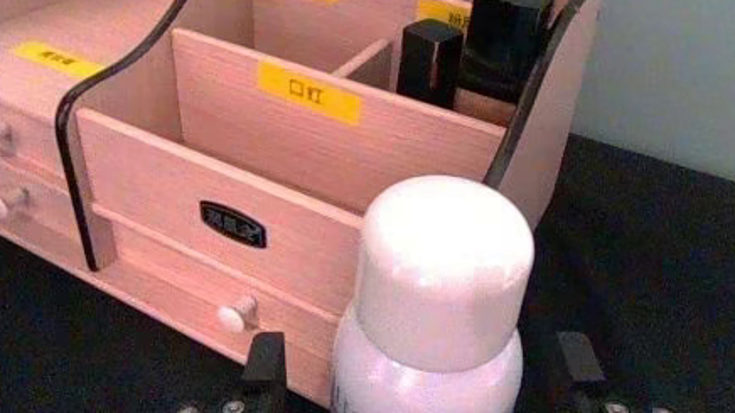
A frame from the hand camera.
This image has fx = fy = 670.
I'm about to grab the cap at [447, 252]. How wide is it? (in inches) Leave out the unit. 1.3
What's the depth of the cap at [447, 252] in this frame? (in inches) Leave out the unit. 5.0
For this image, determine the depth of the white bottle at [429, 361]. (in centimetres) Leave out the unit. 13.3
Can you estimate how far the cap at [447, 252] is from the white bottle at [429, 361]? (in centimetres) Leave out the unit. 2.4
